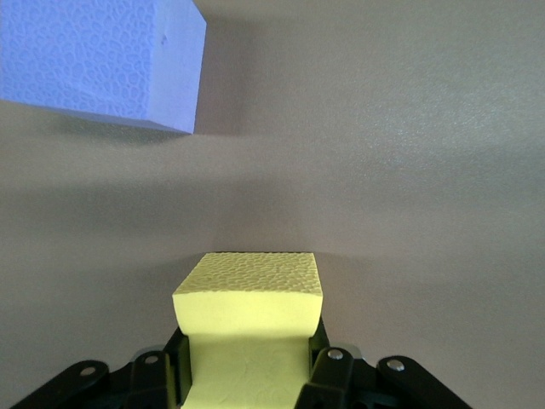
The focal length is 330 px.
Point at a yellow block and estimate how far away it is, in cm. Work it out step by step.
Pixel: (249, 307)
Edge pixels: (182, 331), (314, 331)
Apparent span = 314 - 182 = 132 px
Real span: about 5.3 cm
Distance from the camera = focal length * real span / apparent span = 330 * 5.3 / 132 = 13.2 cm
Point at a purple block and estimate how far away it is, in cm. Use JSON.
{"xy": [117, 61], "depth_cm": 12.1}
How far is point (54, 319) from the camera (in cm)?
20.1
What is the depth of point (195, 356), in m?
0.129
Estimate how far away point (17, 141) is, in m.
0.188
